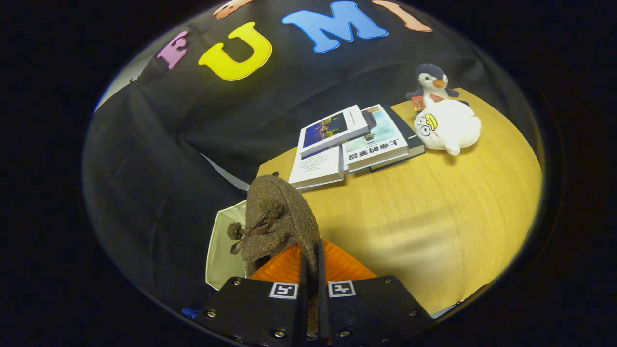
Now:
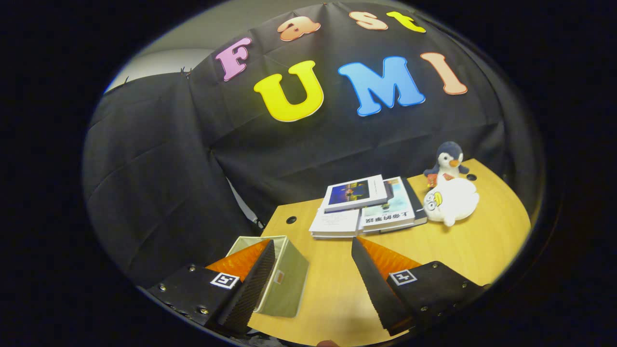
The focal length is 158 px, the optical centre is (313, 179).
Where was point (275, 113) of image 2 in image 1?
[226, 76]
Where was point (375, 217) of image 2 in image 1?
[359, 151]
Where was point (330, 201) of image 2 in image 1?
[305, 143]
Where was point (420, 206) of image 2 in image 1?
[412, 132]
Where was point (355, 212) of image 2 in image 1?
[335, 149]
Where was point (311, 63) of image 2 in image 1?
[251, 24]
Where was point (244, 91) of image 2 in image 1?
[190, 69]
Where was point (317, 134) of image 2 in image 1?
[274, 80]
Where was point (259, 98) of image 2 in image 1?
[206, 69]
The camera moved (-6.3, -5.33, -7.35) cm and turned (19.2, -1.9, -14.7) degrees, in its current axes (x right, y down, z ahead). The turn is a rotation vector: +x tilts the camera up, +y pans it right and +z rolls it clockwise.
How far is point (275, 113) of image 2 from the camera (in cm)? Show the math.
Same point in image 1: (226, 76)
Lens distortion: too large to triangulate
Estimated depth ≈ 73.0 cm
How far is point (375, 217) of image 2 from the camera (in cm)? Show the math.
Same point in image 1: (359, 151)
Lens distortion: too large to triangulate
Estimated depth ≈ 45.0 cm
